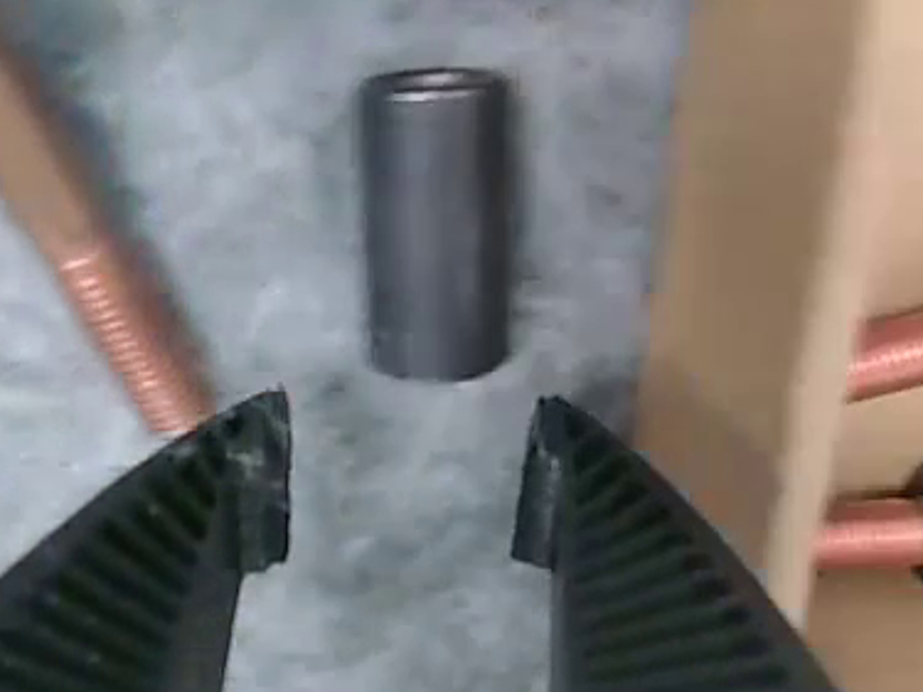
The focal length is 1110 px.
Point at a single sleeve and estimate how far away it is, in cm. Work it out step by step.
Position in the image: (436, 254)
Endpoints: (438, 70), (438, 380)
Size in the image = 380 − 70 = 310 px
Physical size ≈ 3.8 cm
Distance from the camera = focal length × physical size / size in the image = 1110 × 3.8 / 310 = 13.6 cm
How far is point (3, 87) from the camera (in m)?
0.122
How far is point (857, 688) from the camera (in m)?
0.146
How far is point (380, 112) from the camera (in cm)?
12.9
